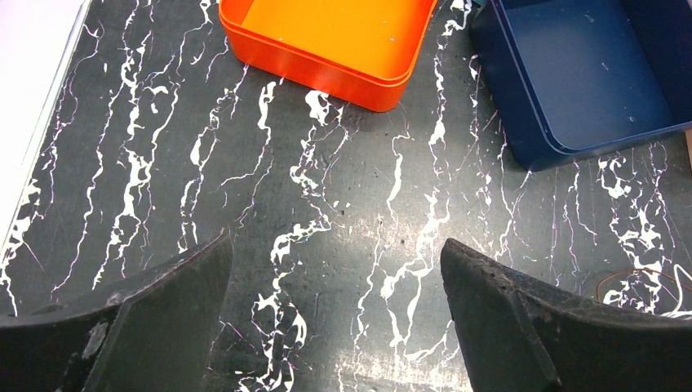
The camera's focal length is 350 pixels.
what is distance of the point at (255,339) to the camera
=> 12.4in
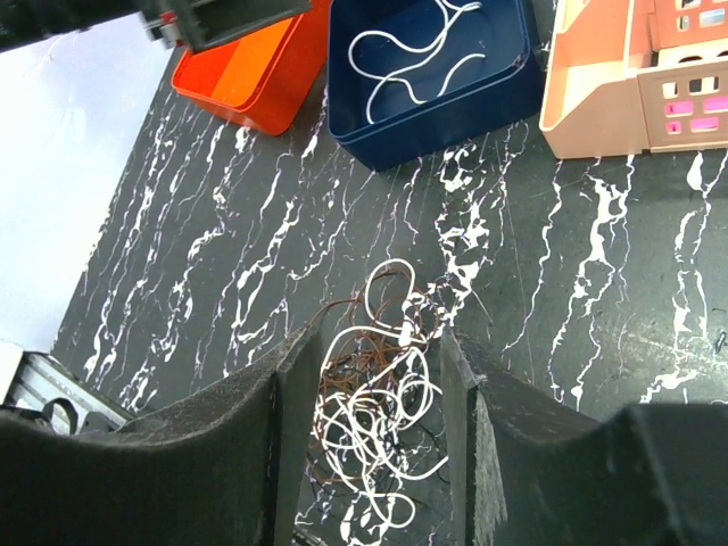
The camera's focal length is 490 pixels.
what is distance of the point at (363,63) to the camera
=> 20.8in
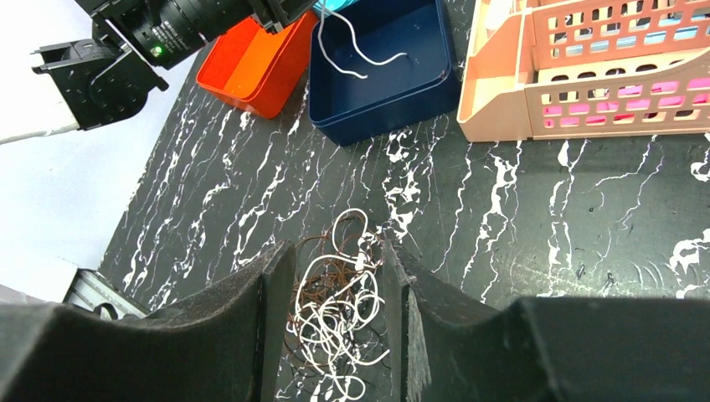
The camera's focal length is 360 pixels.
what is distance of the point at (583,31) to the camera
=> 13.3in
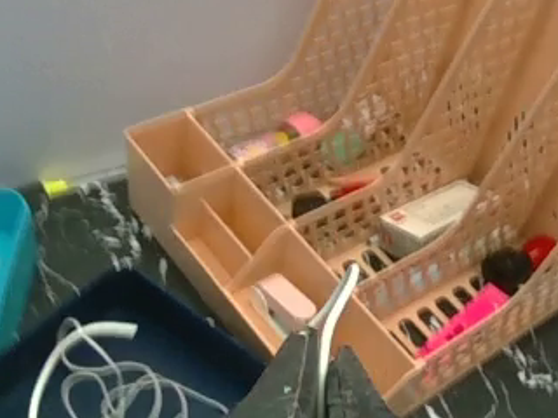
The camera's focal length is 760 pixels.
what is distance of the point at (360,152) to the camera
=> 29.8in
